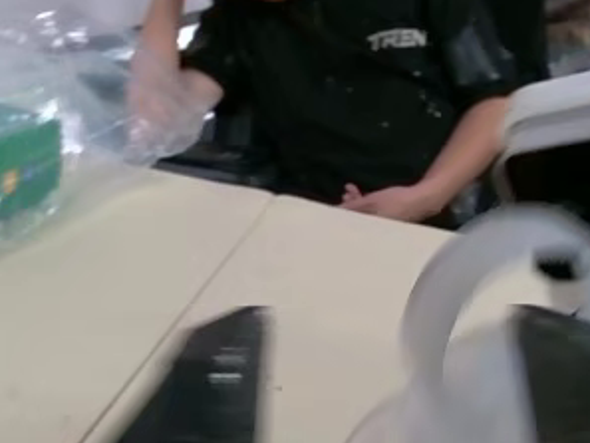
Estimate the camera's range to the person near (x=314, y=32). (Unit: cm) 109.2
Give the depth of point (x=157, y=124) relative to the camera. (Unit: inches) 27.4
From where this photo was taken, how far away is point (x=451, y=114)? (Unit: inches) 43.3
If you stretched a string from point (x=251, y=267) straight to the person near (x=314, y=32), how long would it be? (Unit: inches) 22.9
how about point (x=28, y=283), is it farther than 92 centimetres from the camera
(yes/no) no
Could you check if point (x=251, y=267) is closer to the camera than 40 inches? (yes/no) yes
